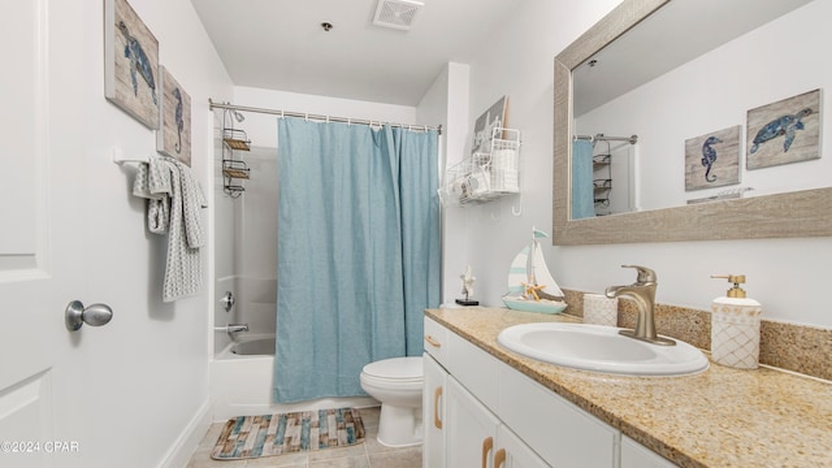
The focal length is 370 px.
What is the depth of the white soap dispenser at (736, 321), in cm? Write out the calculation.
Edges: (738, 274), (734, 368)
True size ≈ 20.2 cm
Size in pixels = √((738 - 734)² + (368 - 274)²) = 94 px
Distance from the camera = focal length · true size / size in pixels = 370 · 20.2 / 94 = 79.5 cm
